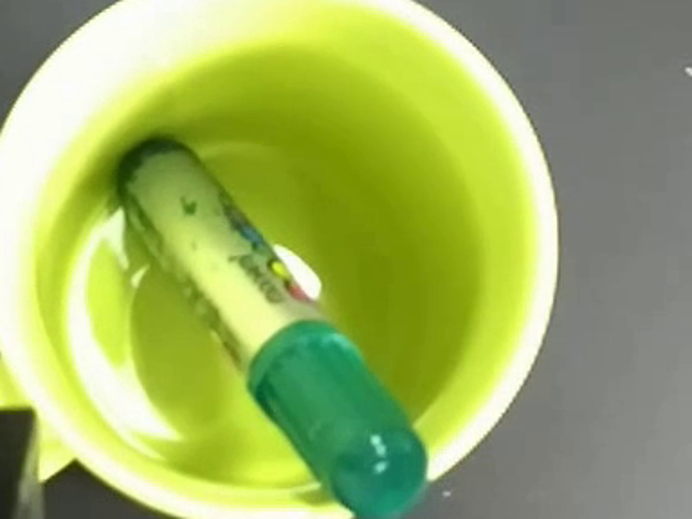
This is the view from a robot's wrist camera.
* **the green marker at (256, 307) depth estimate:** 212 millimetres
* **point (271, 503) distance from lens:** 193 millimetres
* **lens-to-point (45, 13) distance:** 295 millimetres
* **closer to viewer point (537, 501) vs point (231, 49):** Point (231, 49)
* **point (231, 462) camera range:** 267 millimetres
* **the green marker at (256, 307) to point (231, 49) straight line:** 44 millimetres
